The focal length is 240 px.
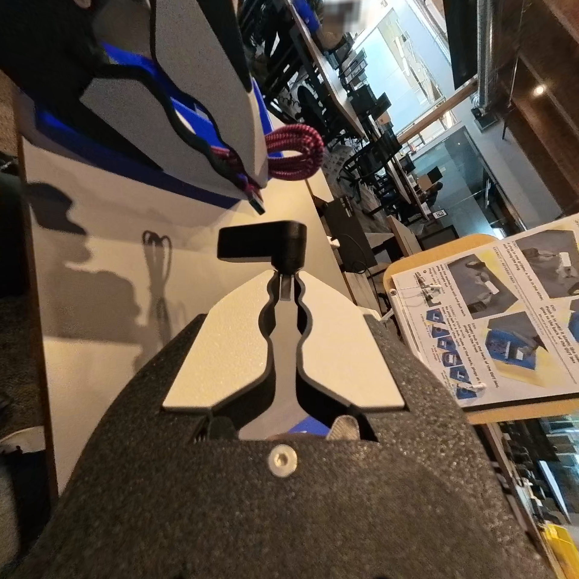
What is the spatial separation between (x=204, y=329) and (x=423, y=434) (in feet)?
0.238

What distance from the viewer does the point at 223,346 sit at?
8.1 centimetres

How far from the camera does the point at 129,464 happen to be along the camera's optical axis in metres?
0.053

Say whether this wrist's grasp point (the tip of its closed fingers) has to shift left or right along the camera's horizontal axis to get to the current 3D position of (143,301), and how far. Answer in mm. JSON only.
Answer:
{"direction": "left", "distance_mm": 150}

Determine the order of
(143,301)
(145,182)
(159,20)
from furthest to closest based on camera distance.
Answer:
(145,182) > (143,301) > (159,20)

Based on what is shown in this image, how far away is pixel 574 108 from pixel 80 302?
20.958ft

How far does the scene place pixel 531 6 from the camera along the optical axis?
11.988 ft

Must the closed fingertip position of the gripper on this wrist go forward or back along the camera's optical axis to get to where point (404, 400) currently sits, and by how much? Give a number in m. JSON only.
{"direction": "back", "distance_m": 0.079}

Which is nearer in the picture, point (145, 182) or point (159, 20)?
point (159, 20)

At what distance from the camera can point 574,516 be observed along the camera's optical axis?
12.852 feet

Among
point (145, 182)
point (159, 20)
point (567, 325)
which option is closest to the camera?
point (159, 20)

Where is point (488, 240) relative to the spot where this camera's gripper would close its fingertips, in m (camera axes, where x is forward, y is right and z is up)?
(0.348, 0.406, 0.091)

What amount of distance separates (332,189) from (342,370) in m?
3.843

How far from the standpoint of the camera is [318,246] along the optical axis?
624 millimetres

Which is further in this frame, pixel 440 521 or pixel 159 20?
pixel 159 20

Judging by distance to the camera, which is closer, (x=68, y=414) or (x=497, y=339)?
(x=68, y=414)

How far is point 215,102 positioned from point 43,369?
0.221 metres

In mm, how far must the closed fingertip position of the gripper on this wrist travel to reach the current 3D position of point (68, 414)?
195

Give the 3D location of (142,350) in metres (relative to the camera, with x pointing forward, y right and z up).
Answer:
(0.233, -0.142, -0.059)

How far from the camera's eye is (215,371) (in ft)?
0.238

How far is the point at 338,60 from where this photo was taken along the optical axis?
3871 millimetres

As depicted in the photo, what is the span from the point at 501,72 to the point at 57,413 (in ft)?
25.774

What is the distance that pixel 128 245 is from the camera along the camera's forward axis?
263mm

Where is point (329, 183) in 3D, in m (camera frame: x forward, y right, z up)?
(2.654, 0.440, 1.155)

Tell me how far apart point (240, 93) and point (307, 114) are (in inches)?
128.42

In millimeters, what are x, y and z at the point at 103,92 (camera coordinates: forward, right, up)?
(105, -80, 85)

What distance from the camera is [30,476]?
0.886 ft
